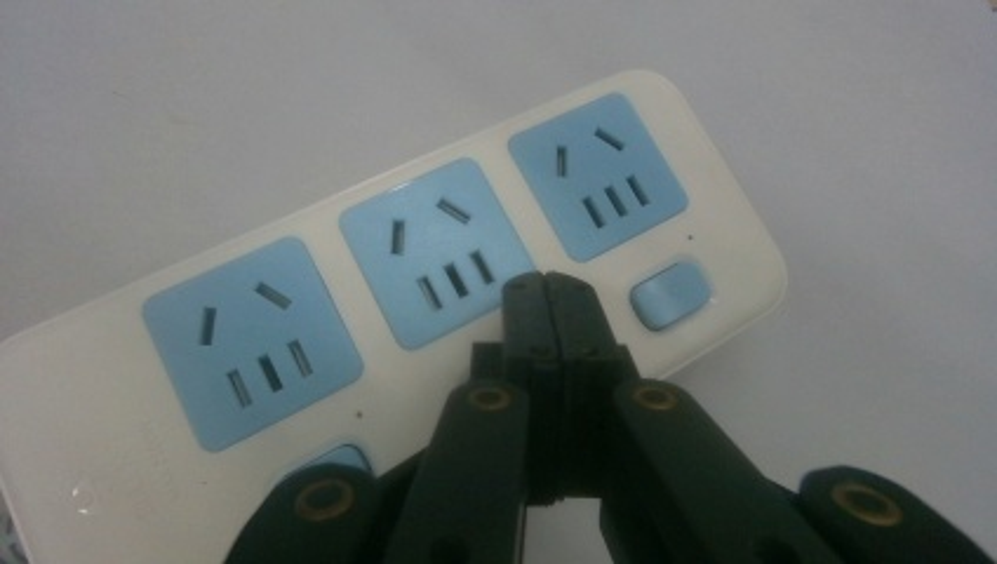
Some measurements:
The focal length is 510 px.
Is the width of the small blue switch at (668, 294) under 0.03 metres?
yes

Should the power strip at (278, 353) be moved right or left so that it lands in the horizontal middle of the photo?
right

In the picture, would the small blue switch at (668, 294) be moved right or left to get to the power strip at (278, 353)?
left

